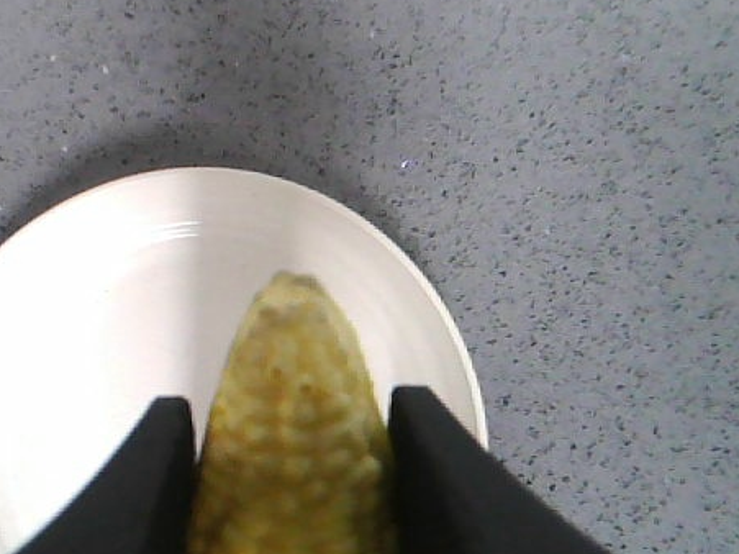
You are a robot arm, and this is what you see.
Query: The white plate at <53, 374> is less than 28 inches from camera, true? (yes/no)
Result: yes
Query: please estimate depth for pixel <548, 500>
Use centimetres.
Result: approx. 31.7 centimetres
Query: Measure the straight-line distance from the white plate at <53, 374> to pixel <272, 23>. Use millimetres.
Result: approx. 161 millimetres
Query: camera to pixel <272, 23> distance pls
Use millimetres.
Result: approx. 323 millimetres
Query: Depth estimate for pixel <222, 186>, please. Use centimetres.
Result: approx. 29.0 centimetres
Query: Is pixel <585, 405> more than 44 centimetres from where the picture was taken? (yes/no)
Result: no
